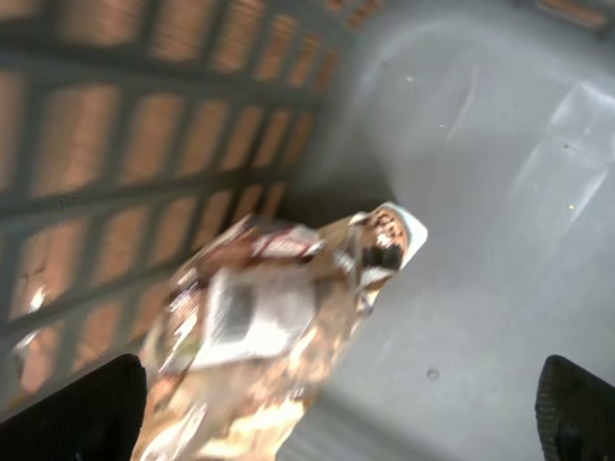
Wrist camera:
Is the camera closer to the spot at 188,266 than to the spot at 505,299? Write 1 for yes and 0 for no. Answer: 1
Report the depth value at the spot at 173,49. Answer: Close to 4.4in.
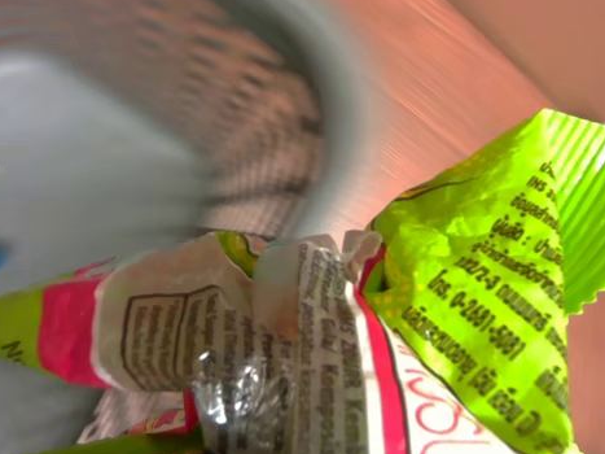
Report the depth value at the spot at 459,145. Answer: Close to 21.7in.
